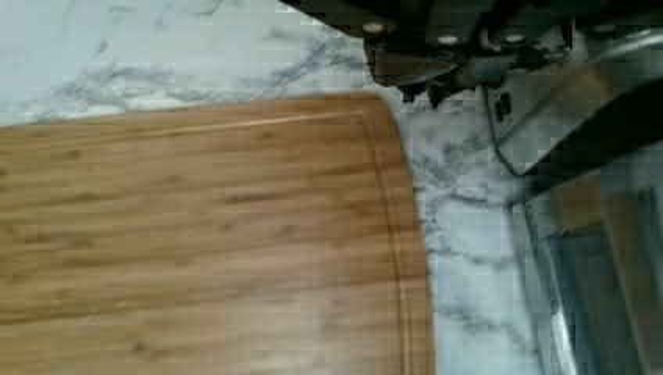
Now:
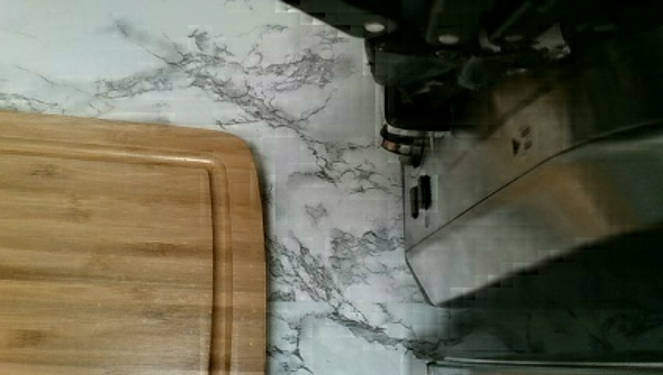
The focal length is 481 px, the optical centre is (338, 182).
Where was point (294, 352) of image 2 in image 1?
[433, 220]
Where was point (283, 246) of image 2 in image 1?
[412, 158]
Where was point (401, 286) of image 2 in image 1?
[493, 171]
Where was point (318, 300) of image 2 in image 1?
[441, 188]
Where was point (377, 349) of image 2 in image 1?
[484, 211]
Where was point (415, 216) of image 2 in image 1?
[500, 120]
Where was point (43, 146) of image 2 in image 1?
[260, 120]
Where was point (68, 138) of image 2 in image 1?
[272, 113]
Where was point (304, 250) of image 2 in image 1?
[426, 158]
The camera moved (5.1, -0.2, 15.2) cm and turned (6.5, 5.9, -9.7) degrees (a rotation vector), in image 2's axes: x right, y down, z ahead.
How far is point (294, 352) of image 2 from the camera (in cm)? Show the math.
Match in image 1: (433, 220)
Lens distortion: small
Corrected for the turn = (433, 220) rotated by (-6.5, -5.9, 9.7) degrees = (371, 286)
Parallax in x = 371 − 294 = 77 px
Pixels from centre = 371 − 338 = 33 px
Depth = (focal length × move right − pixels from centre × move ahead) / parallax = (481 × 5.1 − 33 × 15.2) / 77 = (2453.1 − 501.6) / 77 = 1951.5 / 77 = 25.3 cm
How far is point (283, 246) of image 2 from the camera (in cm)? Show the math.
Match in image 1: (412, 158)
Lens distortion: small
Corrected for the turn = (412, 158) rotated by (-6.5, -5.9, 9.7) degrees = (361, 221)
Parallax in x = 361 − 283 = 78 px
Pixels from centre = 361 − 338 = 23 px
Depth = (focal length × move right − pixels from centre × move ahead) / parallax = (481 × 5.1 − 23 × 15.2) / 78 = (2453.1 − 349.6) / 78 = 2103.5 / 78 = 27.0 cm
